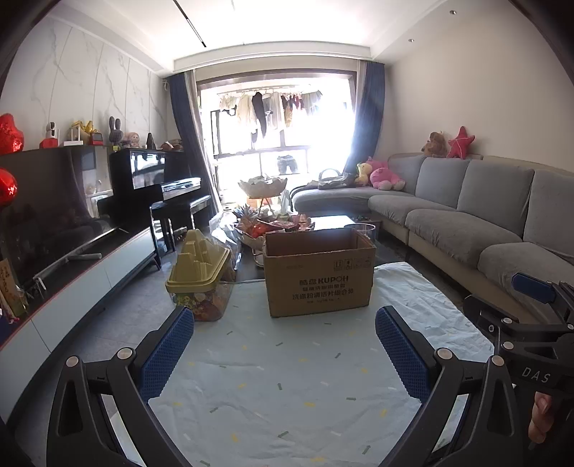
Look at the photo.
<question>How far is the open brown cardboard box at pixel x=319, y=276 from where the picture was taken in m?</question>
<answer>0.441 m.</answer>
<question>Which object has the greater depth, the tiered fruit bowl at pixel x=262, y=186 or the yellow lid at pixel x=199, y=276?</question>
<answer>The tiered fruit bowl.</answer>
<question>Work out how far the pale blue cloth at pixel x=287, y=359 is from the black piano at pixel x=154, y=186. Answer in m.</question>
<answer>1.707 m.</answer>
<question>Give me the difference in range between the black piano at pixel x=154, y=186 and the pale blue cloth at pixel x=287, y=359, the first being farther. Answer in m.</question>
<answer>1.163 m.</answer>
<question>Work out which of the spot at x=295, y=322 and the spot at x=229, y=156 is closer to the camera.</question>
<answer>The spot at x=295, y=322.</answer>
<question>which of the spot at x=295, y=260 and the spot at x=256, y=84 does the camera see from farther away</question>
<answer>The spot at x=256, y=84.</answer>
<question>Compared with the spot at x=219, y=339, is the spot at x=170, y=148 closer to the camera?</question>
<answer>Nope.</answer>
